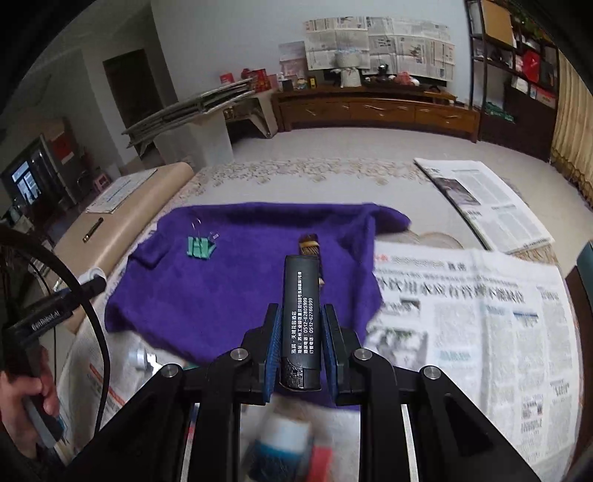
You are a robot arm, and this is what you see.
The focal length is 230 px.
What's the depth to the spot at (247, 320), in meters? Answer: 0.23 meters
Depth check: which is nearer the camera, the spot at (268, 124) or the spot at (430, 94)? Answer: The spot at (430, 94)
the depth at the spot at (262, 65), in meters? Answer: 1.72 meters
